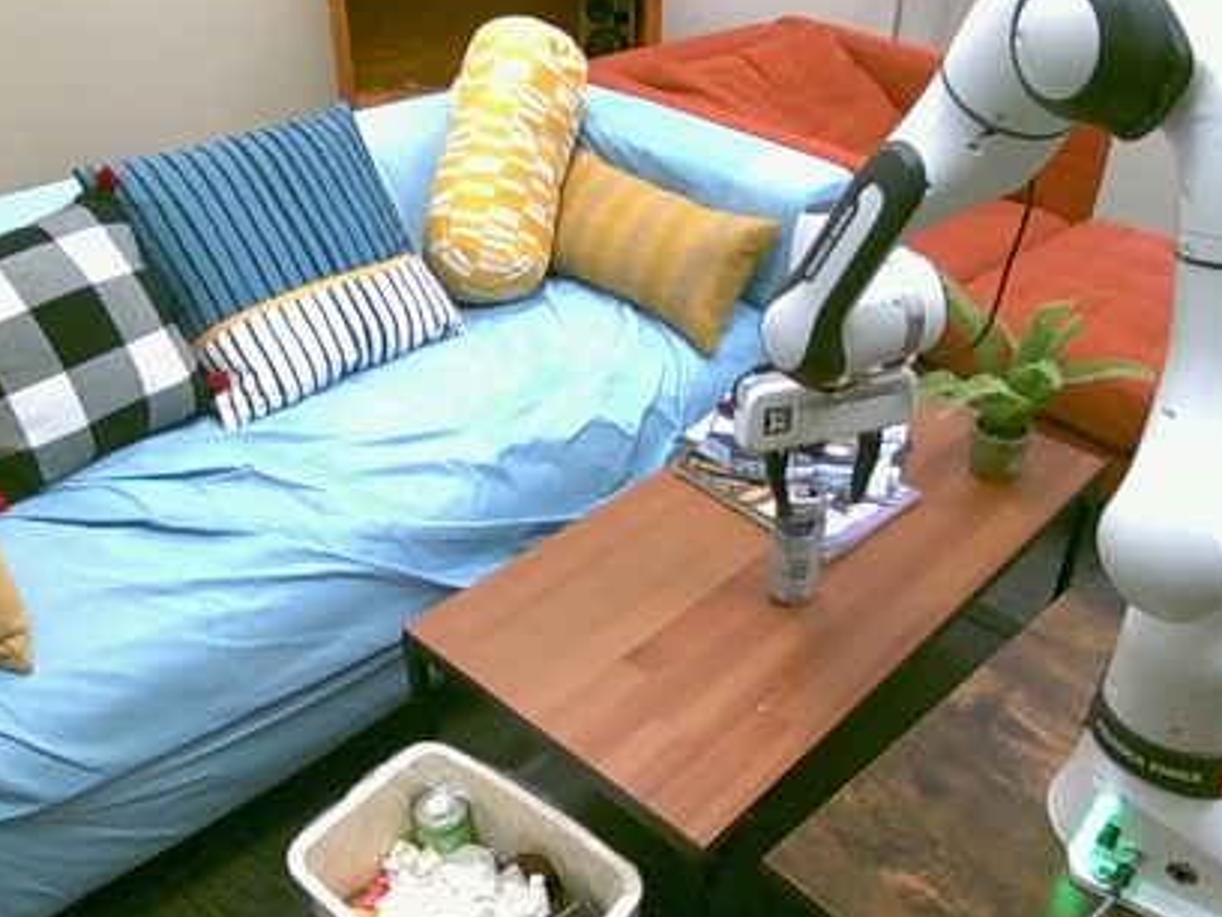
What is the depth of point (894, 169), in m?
0.911
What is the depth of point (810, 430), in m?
1.242
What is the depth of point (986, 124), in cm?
86.1
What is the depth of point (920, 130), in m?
0.904
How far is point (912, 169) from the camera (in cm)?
90.6
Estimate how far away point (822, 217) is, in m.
1.113
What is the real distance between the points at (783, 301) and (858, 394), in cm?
22.9
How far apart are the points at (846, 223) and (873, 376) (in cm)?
27.7
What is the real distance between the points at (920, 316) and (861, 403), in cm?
18.7
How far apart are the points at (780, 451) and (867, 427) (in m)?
0.097
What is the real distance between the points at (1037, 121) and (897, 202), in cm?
11.6
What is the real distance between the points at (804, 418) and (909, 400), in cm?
11.9
